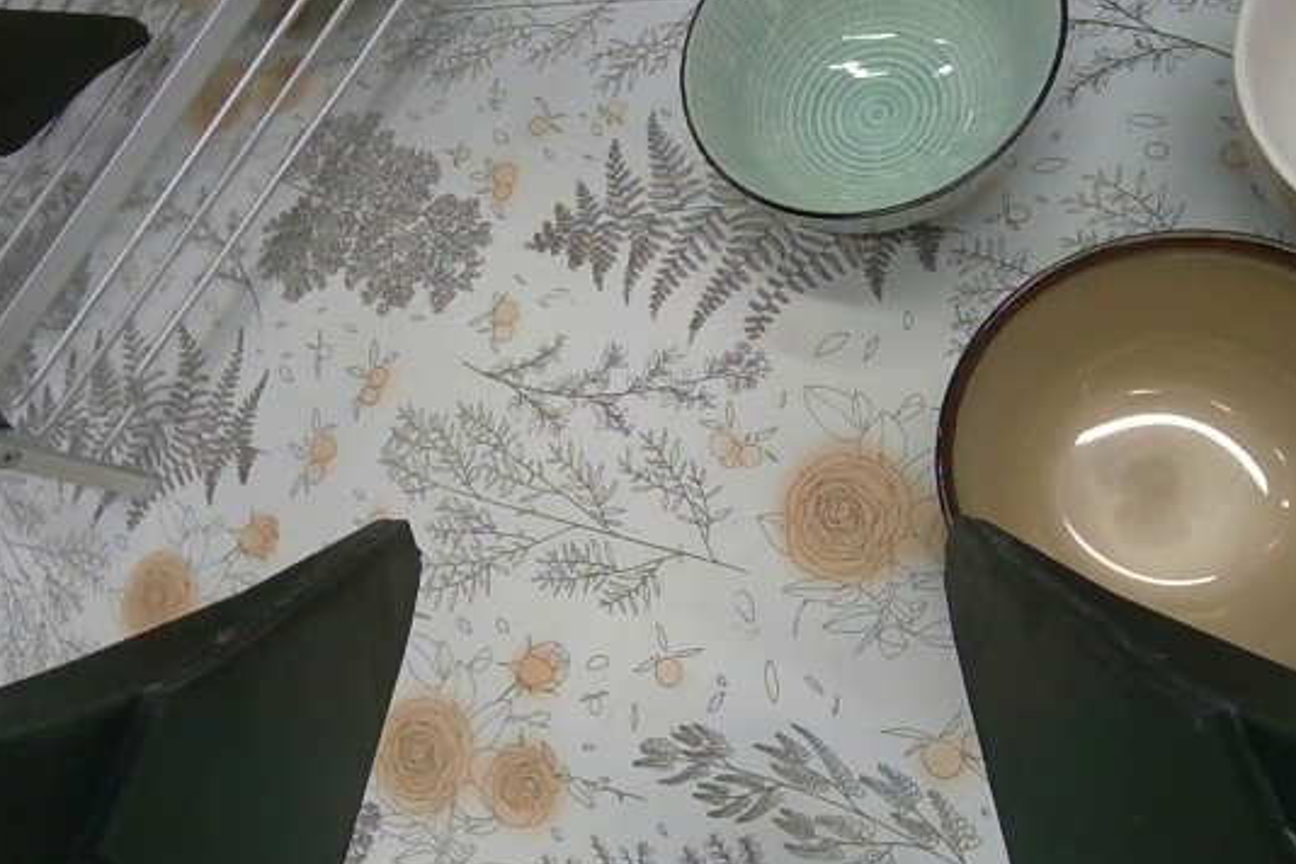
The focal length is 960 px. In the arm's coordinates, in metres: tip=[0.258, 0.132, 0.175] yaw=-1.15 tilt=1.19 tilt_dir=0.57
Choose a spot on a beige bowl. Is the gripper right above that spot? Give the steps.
Beige bowl: at (1202, 418)
Going straight down, the gripper lands at: (867, 621)
Offset right in the image ≈ 0.098 m
Offset up in the image ≈ 0.050 m
Image right, in the arm's axes = (cos(yaw), sin(yaw)) = (cos(-1.15), sin(-1.15)) = (0.408, -0.913)
Image up, in the arm's axes = (-sin(yaw), cos(yaw)) = (0.913, 0.408)
Move = offset right * image right + offset up * image up = 0.098 * (0.408, -0.913) + 0.050 * (0.913, 0.408) = (0.086, -0.069) m
New position = tip + move = (0.258, 0.132) + (0.086, -0.069) = (0.344, 0.063) m
Length of the move = sqrt(0.086^2 + (-0.069)^2) = 0.110 m
Lined up (within 0.02 m)? 0.110 >= 0.02, so no
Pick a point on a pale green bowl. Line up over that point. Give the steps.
Pale green bowl: at (872, 54)
Going straight down, the gripper lands at: (867, 621)
Offset right in the image ≈ 0.015 m
Offset up in the image ≈ 0.184 m
Image right, in the arm's axes = (cos(yaw), sin(yaw)) = (cos(-1.15), sin(-1.15)) = (0.408, -0.913)
Image up, in the arm's axes = (-sin(yaw), cos(yaw)) = (0.913, 0.408)
Move = offset right * image right + offset up * image up = 0.015 * (0.408, -0.913) + 0.184 * (0.913, 0.408) = (0.174, 0.061) m
New position = tip + move = (0.258, 0.132) + (0.174, 0.061) = (0.432, 0.193) m
Length of the move = sqrt(0.174^2 + 0.061^2) = 0.184 m
Lined up before moving (within 0.02 m)? 0.184 >= 0.02, so no
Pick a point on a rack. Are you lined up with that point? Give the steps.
Rack: at (47, 275)
Going straight down, the gripper lands at: (867, 621)
Offset right in the image ≈ -0.260 m
Offset up in the image ≈ 0.116 m
Image right, in the arm's axes = (cos(yaw), sin(yaw)) = (cos(-1.15), sin(-1.15)) = (0.408, -0.913)
Image up, in the arm's axes = (-sin(yaw), cos(yaw)) = (0.913, 0.408)
Move = offset right * image right + offset up * image up = -0.260 * (0.408, -0.913) + 0.116 * (0.913, 0.408) = (0.000, 0.285) m
New position = tip + move = (0.258, 0.132) + (0.000, 0.285) = (0.258, 0.417) m
Length of the move = sqrt(0.000^2 + 0.285^2) = 0.285 m
Lined up (within 0.02 m)? 0.285 >= 0.02, so no
